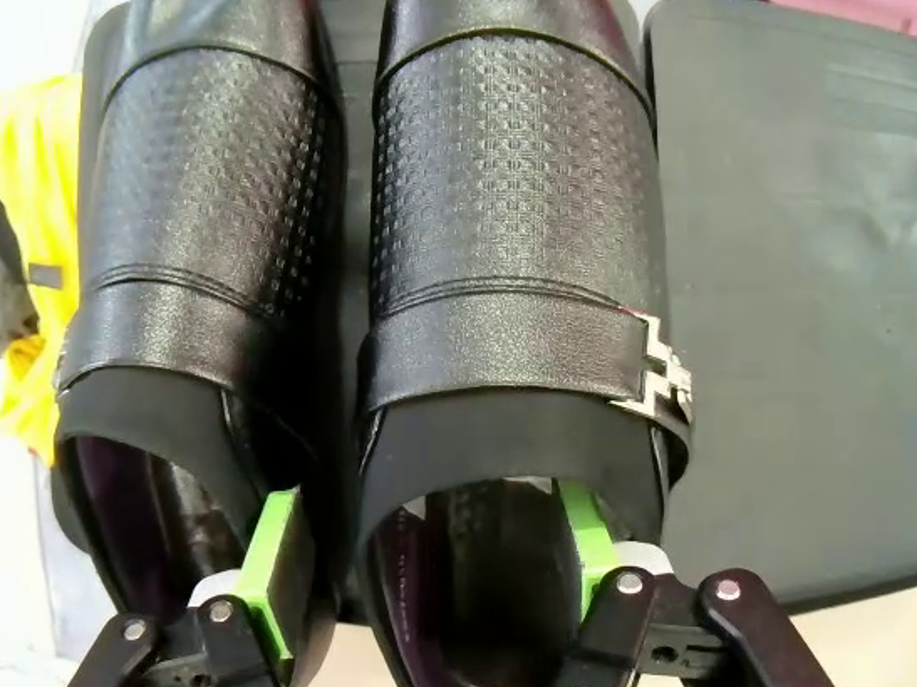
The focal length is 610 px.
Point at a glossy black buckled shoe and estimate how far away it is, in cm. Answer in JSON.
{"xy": [522, 451], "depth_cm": 11.4}
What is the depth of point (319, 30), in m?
0.177
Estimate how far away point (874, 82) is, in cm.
17.5
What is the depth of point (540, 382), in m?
0.117
